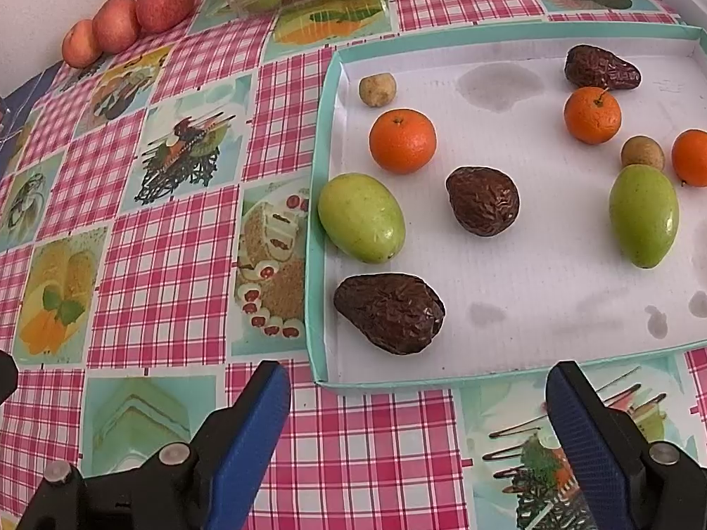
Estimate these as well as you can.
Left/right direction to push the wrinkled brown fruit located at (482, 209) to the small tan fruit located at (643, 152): right.
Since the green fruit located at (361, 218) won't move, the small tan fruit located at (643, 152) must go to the left in the image to meet it.
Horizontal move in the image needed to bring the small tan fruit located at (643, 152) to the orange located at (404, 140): left.
